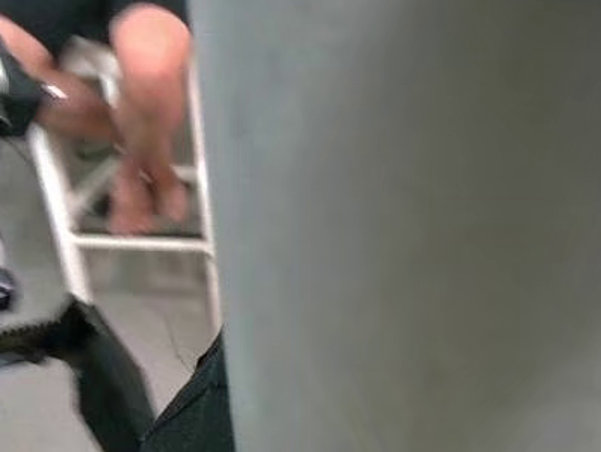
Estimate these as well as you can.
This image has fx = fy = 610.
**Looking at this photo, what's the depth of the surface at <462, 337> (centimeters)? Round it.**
Roughly 5 cm from the viewpoint.

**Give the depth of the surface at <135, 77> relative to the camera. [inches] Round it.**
38 in from the camera.

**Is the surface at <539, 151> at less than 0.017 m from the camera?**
Nope

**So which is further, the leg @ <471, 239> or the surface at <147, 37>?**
The surface at <147, 37> is farther.

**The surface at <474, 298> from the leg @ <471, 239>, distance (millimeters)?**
Close to 5 mm.

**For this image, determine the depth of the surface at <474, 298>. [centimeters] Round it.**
It's roughly 5 cm from the lens.

